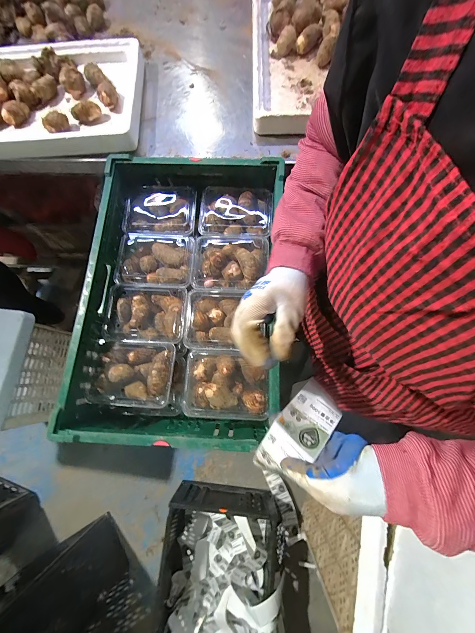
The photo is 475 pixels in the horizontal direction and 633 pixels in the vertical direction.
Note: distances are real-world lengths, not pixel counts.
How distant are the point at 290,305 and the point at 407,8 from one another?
8.74 inches

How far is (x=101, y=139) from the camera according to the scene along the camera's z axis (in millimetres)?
567

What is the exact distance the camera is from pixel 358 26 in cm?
17.0

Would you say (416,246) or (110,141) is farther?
(110,141)

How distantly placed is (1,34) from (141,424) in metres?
1.16

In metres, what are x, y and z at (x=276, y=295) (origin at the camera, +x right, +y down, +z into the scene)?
(0.044, -0.024, 0.285)

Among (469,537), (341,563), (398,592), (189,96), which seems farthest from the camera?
(341,563)

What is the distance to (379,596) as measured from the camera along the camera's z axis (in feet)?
1.68

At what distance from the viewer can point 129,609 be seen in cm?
104.3

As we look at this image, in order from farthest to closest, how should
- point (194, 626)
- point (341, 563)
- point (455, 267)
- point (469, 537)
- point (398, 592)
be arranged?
1. point (194, 626)
2. point (341, 563)
3. point (398, 592)
4. point (469, 537)
5. point (455, 267)

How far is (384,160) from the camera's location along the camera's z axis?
0.18 meters

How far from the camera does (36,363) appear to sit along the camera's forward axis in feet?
2.68

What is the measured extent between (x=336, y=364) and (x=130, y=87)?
3.049 feet

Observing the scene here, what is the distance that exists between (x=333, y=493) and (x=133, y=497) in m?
1.24

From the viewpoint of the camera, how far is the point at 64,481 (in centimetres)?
117.3

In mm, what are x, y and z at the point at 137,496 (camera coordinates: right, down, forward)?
(-454, 819, 1141)

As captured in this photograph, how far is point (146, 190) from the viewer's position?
63.9 centimetres

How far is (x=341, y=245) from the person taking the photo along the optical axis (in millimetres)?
247

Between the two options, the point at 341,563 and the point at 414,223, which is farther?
the point at 341,563

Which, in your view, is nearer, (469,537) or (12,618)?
(469,537)

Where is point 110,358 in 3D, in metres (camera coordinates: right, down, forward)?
(-0.274, 0.090, 0.540)

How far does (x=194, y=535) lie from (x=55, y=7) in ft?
5.98

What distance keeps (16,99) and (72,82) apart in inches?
5.90
